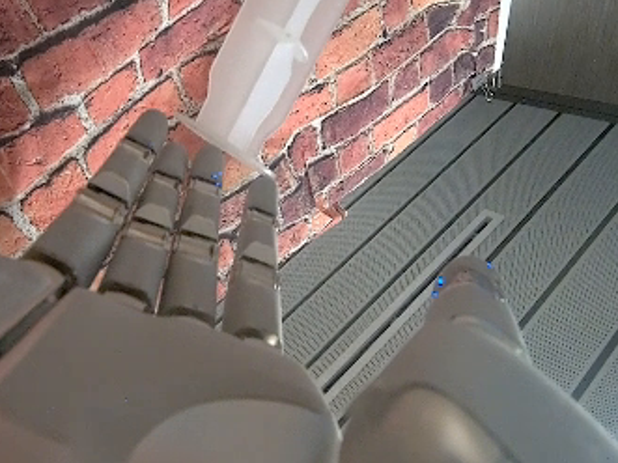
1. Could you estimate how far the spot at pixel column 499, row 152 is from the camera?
~7.2 feet
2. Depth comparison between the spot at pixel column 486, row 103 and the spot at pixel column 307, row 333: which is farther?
The spot at pixel column 486, row 103
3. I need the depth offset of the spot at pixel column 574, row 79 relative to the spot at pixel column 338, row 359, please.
~2.3 feet
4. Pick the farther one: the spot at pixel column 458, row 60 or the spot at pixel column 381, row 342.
The spot at pixel column 381, row 342
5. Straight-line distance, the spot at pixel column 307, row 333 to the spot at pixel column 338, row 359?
~0.5 feet
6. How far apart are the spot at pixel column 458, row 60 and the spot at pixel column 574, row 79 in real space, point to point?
~4.9 feet
